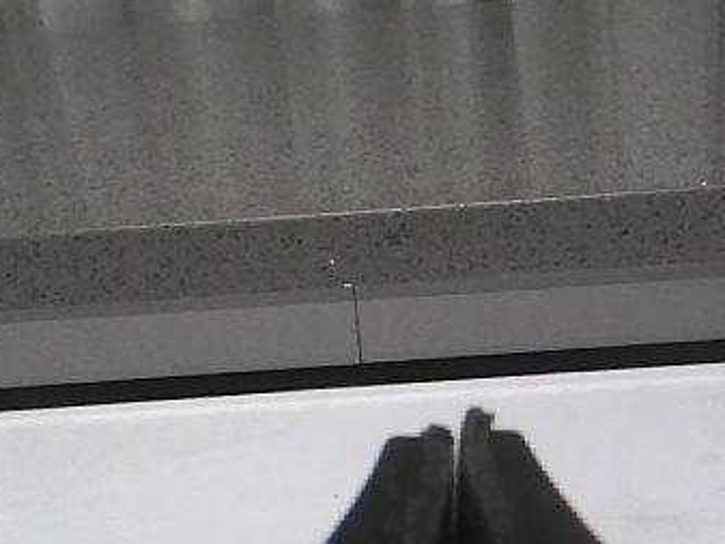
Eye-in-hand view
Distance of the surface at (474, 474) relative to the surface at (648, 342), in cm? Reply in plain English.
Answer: Taking depth into account, the surface at (648, 342) and the surface at (474, 474) are 45.0 cm apart.
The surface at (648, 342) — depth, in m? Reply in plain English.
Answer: The camera is separated from the surface at (648, 342) by 0.538 m.
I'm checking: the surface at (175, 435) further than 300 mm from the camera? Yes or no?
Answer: yes
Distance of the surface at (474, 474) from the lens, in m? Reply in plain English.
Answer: The surface at (474, 474) has a depth from the camera of 0.109 m.
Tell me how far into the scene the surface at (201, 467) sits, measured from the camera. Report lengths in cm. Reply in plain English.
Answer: The range from the camera to the surface at (201, 467) is 49.5 cm.
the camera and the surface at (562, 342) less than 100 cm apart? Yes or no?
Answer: yes
